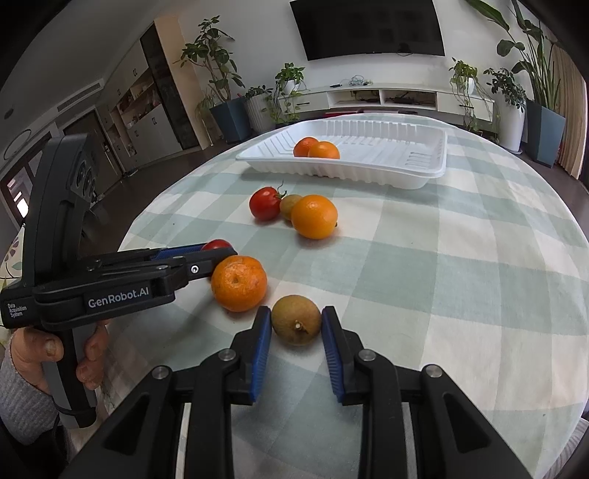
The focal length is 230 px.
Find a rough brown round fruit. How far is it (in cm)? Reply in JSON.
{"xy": [296, 320], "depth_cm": 10.5}
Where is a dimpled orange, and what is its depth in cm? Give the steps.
Location: (239, 283)
Endpoints: (210, 283), (267, 283)
Size in pixels = 267 - 210 = 57 px
True size ~ 3.7 cm
Depth = focal length * true size / size in pixels = 230 * 3.7 / 57 = 14.9 cm
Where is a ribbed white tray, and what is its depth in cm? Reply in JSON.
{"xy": [405, 173], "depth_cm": 17.2}
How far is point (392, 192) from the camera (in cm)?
20.2
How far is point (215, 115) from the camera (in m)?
2.170
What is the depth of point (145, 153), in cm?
327.7
